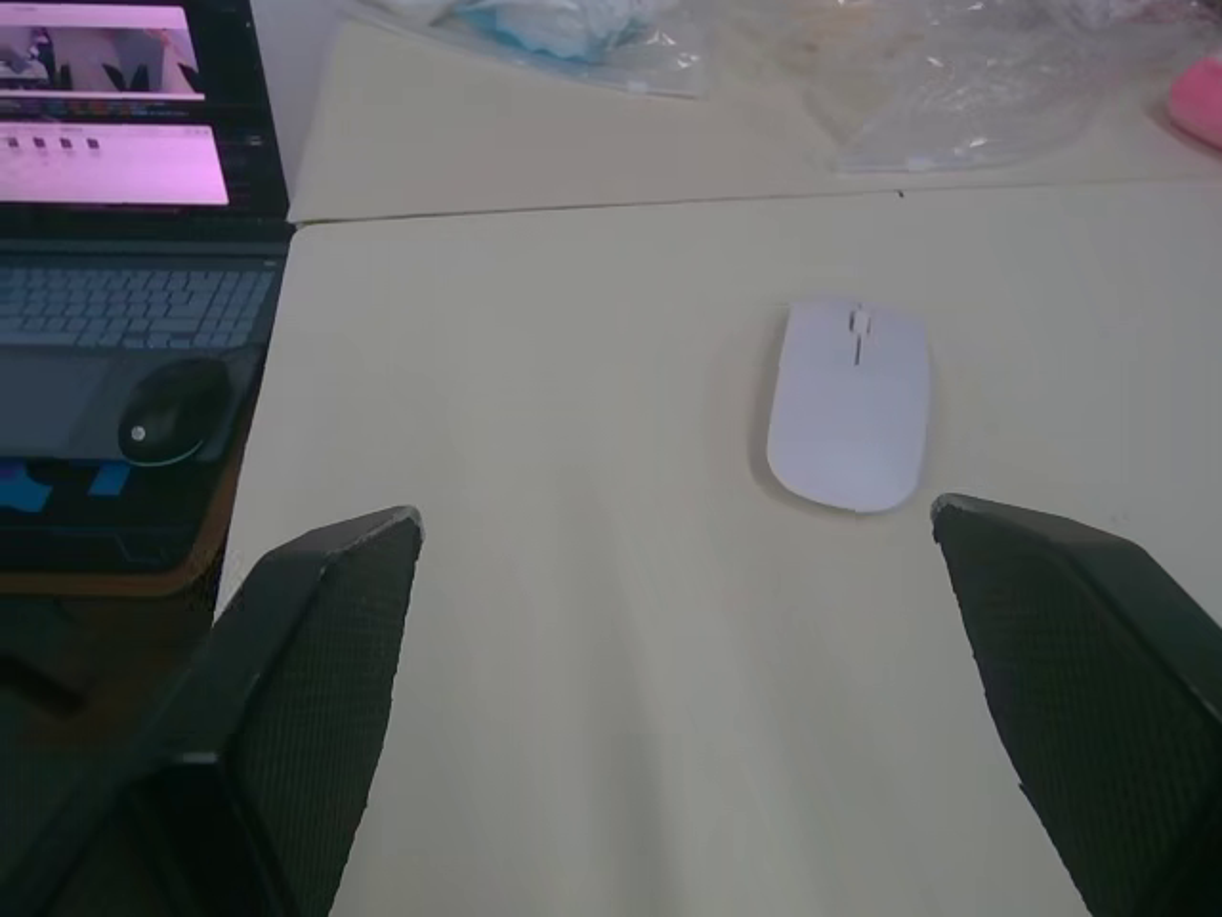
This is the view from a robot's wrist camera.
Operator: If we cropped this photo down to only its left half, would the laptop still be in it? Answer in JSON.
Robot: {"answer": "yes"}
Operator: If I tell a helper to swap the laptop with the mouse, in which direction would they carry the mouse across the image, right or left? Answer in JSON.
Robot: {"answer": "left"}
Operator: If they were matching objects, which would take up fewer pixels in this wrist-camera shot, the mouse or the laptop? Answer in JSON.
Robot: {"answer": "the laptop"}
